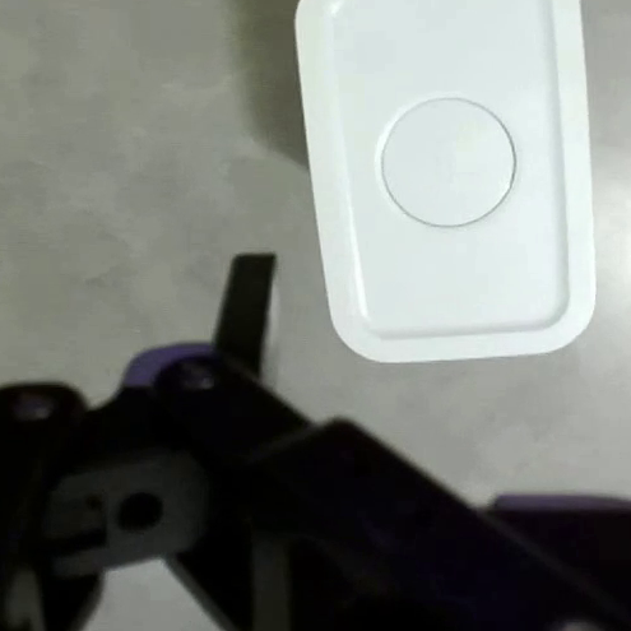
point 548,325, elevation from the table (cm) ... 16.5
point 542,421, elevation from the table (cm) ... 0.0
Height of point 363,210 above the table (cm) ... 16.7
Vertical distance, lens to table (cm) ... 51.4
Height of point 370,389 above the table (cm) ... 0.0
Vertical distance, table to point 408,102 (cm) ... 16.7
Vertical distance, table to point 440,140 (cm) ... 16.8
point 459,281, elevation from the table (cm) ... 16.6
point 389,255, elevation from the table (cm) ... 16.6
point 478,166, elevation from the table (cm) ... 16.8
